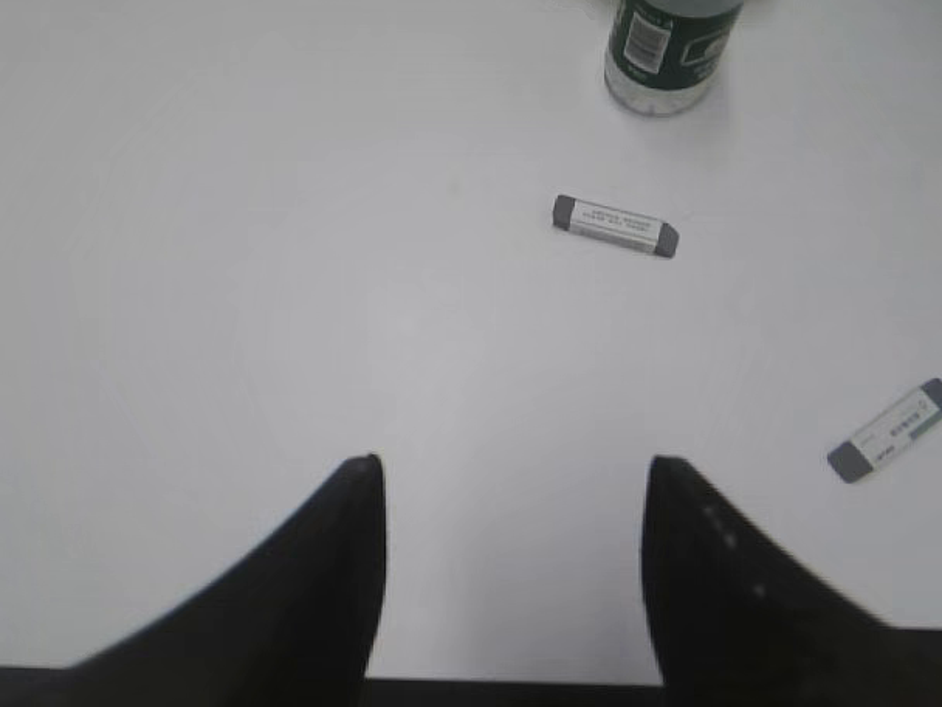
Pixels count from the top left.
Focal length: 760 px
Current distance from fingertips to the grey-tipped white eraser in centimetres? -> 28.2 centimetres
